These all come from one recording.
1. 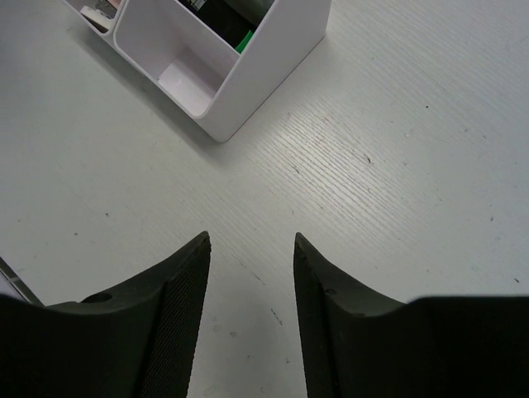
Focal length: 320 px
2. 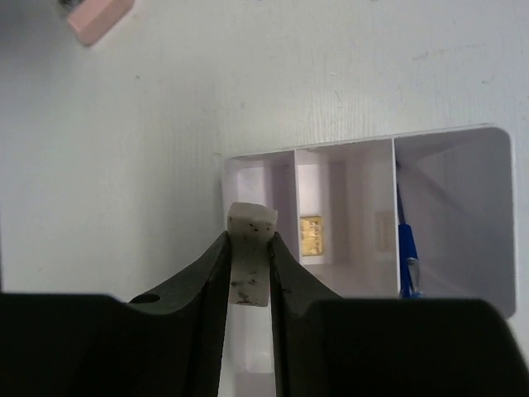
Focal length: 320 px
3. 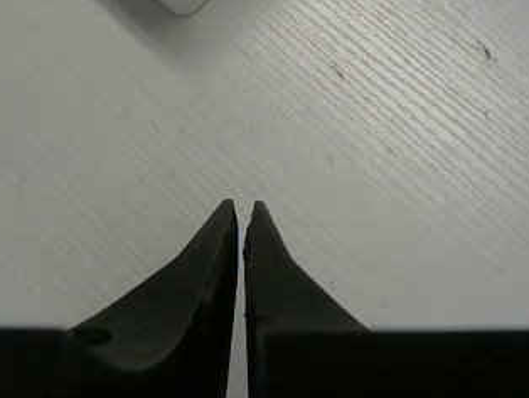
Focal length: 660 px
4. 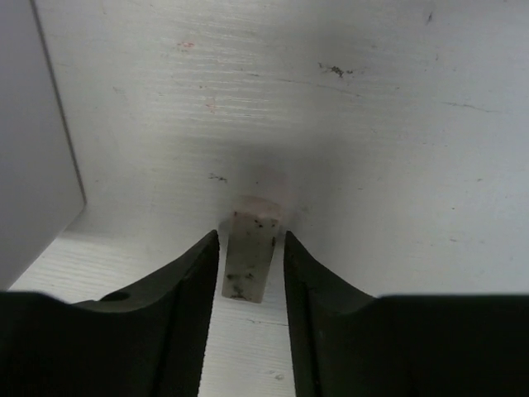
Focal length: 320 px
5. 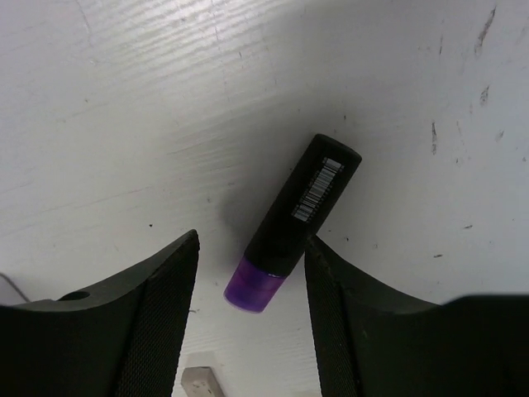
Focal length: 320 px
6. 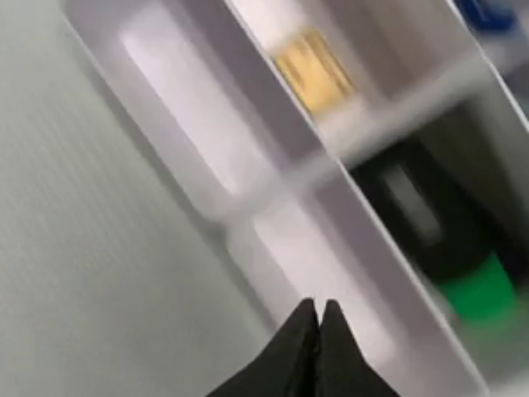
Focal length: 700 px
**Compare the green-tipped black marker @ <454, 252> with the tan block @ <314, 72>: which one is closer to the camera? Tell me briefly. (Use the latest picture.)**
Looks like the green-tipped black marker.

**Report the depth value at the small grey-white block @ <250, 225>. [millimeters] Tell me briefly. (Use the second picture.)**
Around 135 mm.

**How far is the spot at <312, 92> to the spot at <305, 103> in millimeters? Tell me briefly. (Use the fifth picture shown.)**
I get 5 mm.

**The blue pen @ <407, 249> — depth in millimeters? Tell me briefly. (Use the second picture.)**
It's 188 mm away.

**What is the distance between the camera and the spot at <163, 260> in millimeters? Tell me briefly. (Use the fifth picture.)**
It's roughly 108 mm from the lens.

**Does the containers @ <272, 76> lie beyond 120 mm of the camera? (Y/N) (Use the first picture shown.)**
Y.

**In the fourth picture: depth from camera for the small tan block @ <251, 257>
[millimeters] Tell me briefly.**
143 mm, roughly.

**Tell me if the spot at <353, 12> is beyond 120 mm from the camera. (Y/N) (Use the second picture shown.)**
Y.

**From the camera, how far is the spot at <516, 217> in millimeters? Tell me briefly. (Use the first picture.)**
I'd estimate 261 mm.

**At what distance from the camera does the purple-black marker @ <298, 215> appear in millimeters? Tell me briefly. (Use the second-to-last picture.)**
I'd estimate 156 mm.

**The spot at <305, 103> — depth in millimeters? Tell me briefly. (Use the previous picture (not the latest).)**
Approximately 143 mm.

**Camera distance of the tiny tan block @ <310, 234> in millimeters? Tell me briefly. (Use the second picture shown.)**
Somewhere near 274 mm.

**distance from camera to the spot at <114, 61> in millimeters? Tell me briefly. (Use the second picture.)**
Looks like 284 mm.

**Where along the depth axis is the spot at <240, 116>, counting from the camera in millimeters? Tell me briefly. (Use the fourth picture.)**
Its depth is about 121 mm.

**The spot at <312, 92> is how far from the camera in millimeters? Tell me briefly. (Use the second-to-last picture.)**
It's about 141 mm away.

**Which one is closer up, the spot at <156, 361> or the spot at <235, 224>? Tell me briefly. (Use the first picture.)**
It's the spot at <156, 361>.

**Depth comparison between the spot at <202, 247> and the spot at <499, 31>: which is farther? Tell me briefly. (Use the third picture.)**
I think the spot at <499, 31>.

